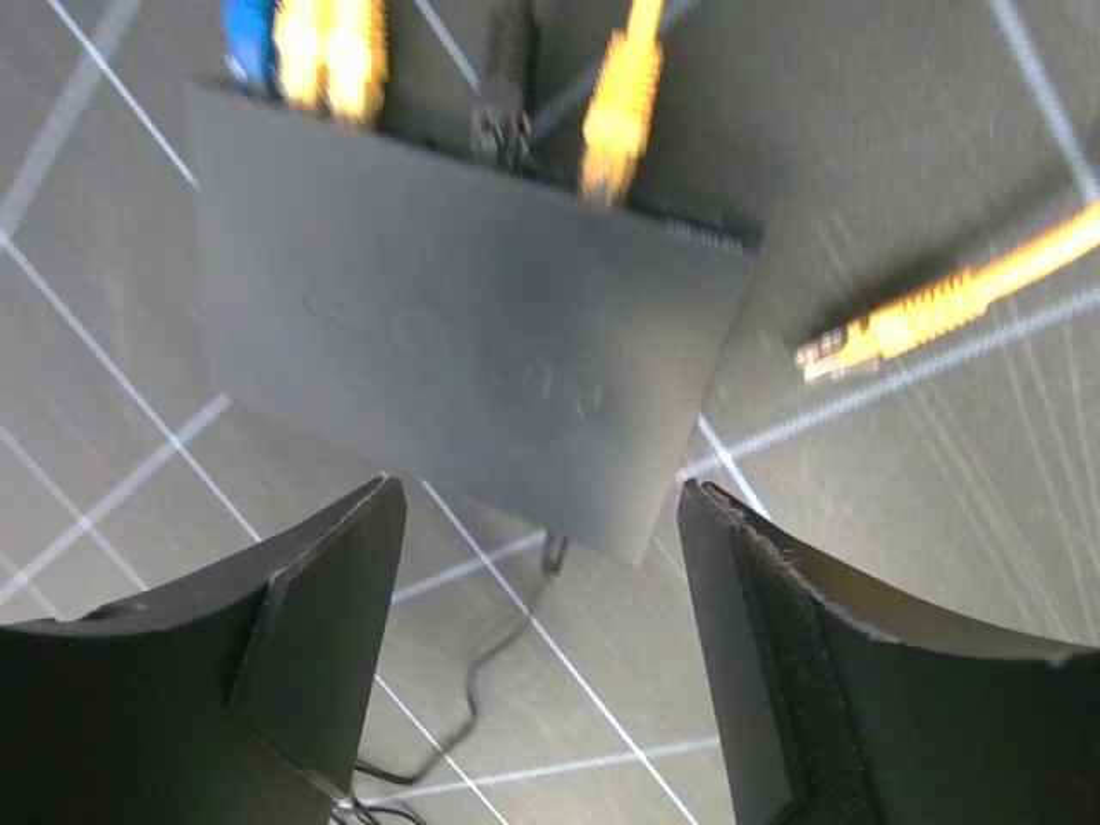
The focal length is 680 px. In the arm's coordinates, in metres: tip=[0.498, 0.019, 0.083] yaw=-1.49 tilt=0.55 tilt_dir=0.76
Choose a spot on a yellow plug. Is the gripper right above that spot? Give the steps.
Yellow plug: at (356, 59)
Spot straight below the gripper: (594, 418)
Offset right in the image ~ -0.068 m
Offset up in the image ~ 0.087 m
Image right, in the arm's axes = (cos(yaw), sin(yaw)) = (cos(-1.49), sin(-1.49)) = (0.081, -0.997)
Image up, in the arm's axes = (-sin(yaw), cos(yaw)) = (0.997, 0.081)
Move = offset right * image right + offset up * image up = -0.068 * (0.081, -0.997) + 0.087 * (0.997, 0.081) = (0.081, 0.075) m
Target = tip + move = (0.498, 0.019) + (0.081, 0.075) = (0.579, 0.094) m
Length of the move = sqrt(0.081**2 + 0.075**2) = 0.110 m
Lined up (within 0.02 m)? 0.110 >= 0.02, so no
